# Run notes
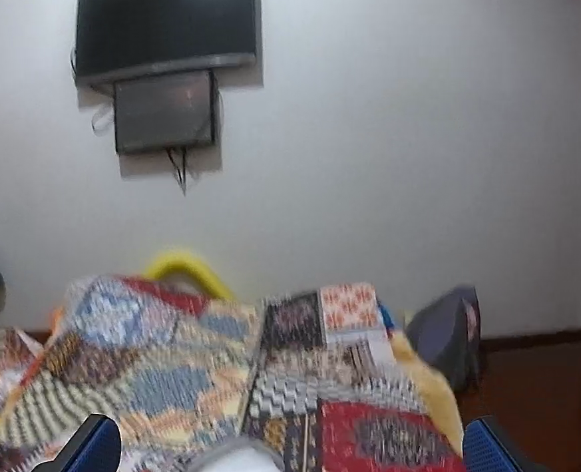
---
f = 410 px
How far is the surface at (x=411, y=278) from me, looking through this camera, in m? 1.68
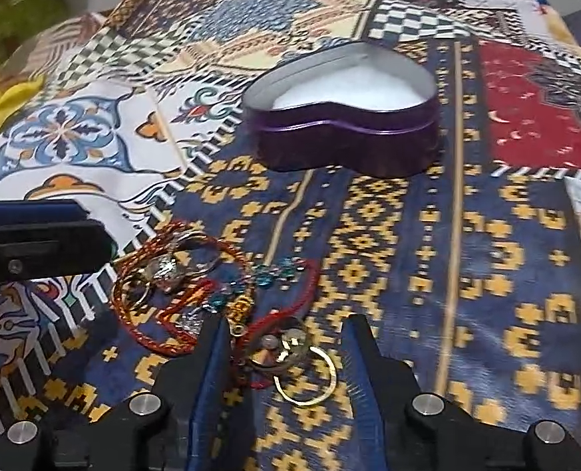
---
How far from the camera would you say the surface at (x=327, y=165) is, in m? 0.20
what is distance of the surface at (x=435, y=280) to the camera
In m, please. 0.14
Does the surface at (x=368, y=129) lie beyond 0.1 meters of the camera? yep
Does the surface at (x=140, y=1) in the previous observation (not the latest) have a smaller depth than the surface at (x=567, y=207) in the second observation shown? nope
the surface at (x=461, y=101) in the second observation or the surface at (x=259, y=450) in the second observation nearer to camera surface at (x=259, y=450) in the second observation
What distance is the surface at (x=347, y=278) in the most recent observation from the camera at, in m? 0.15
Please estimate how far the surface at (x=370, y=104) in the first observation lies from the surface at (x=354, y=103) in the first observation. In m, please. 0.06
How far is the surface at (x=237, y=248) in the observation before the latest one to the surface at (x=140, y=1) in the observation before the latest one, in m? 1.10
